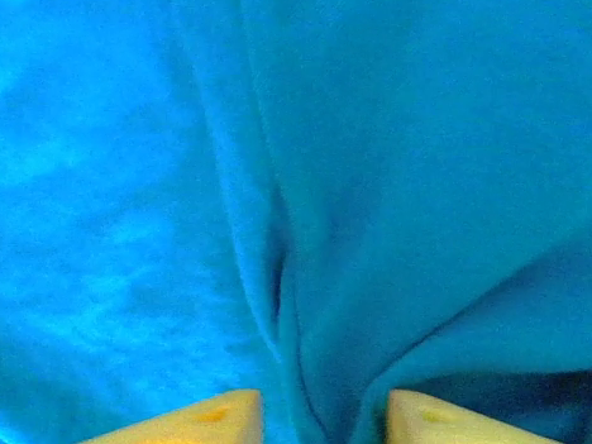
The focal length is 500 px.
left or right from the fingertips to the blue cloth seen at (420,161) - right
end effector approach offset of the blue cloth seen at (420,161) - 19 millimeters
